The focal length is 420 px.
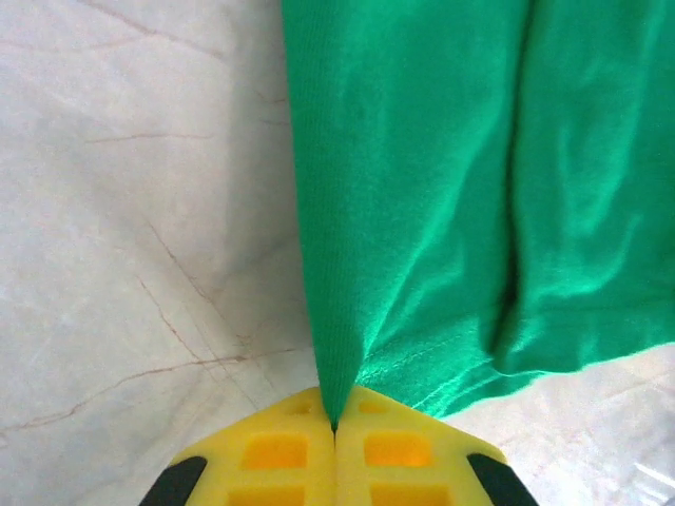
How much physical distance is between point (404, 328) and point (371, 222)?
0.03 m

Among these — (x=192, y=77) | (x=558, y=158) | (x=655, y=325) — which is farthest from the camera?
(x=655, y=325)

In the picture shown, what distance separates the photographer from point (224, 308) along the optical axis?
9.8cm

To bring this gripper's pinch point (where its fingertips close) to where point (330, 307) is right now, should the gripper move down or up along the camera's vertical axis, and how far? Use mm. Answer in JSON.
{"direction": "up", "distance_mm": 23}

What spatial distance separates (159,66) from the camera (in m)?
0.08

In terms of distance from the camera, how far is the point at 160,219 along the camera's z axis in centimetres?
8.8

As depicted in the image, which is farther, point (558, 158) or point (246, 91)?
point (558, 158)

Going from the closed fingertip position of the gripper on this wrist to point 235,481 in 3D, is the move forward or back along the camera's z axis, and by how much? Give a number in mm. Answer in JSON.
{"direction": "back", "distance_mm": 35}

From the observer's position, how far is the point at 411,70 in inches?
4.17

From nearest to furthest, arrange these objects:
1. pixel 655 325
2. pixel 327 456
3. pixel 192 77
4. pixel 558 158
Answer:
pixel 327 456
pixel 192 77
pixel 558 158
pixel 655 325

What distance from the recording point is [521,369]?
140mm

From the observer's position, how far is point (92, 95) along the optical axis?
0.08 m

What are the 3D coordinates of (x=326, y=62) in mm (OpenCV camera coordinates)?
(-1, -43, 93)

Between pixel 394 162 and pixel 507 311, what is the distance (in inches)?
2.67

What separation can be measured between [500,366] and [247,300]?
0.09 m

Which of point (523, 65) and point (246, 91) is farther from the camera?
point (523, 65)

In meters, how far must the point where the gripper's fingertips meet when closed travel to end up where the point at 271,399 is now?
0.02

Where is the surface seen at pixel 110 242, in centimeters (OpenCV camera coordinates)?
(-4.5, -0.2, 8.4)

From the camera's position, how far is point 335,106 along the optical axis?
95 mm

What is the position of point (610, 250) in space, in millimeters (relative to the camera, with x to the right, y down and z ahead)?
(107, -2, 157)

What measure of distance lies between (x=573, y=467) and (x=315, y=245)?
0.612ft

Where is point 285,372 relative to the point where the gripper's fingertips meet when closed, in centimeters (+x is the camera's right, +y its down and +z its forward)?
(-1.3, -0.4, 1.6)

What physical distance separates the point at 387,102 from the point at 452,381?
86 mm

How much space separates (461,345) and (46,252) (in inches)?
4.37

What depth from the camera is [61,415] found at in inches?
3.32

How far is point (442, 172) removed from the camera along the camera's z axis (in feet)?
0.37

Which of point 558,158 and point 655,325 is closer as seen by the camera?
point 558,158
